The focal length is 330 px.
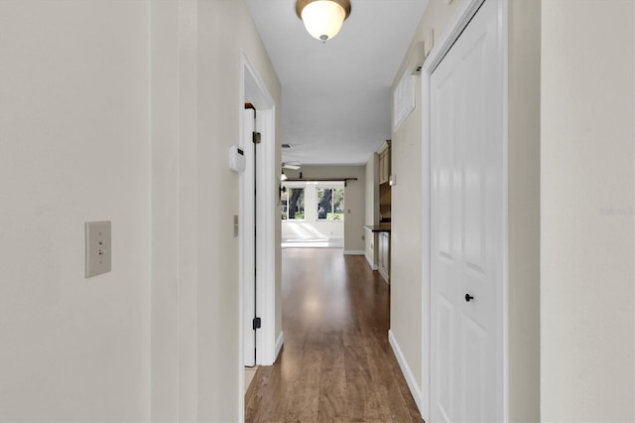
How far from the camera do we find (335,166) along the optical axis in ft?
30.0

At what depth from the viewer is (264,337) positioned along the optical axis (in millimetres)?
2623

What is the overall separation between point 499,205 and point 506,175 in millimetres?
121

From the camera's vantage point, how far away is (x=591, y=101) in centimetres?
53

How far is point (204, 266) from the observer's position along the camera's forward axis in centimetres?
127

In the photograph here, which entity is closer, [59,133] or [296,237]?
[59,133]

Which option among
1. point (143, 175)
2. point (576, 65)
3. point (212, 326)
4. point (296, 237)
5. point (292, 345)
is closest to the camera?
point (576, 65)

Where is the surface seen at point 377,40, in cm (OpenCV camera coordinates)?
(41, -117, 223)

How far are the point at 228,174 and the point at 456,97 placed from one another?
114cm

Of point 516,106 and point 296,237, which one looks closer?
point 516,106

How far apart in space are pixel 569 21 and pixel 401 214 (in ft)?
6.89

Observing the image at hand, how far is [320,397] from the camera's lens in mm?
2158

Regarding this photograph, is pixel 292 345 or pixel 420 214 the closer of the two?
pixel 420 214

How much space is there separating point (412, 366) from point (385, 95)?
253cm

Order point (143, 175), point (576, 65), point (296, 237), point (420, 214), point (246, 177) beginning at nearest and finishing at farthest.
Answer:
point (576, 65)
point (143, 175)
point (420, 214)
point (246, 177)
point (296, 237)

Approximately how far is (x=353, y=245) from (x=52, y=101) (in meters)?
8.69

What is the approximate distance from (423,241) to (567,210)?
138 cm

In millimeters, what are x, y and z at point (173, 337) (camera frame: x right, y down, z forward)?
(-437, 380, 989)

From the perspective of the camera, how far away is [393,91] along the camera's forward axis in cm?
300

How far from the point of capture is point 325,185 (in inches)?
478

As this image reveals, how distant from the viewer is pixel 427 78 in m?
1.90

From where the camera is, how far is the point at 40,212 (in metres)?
0.61

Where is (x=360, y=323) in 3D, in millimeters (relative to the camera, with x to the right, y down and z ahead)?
(477, 1232, 3605)
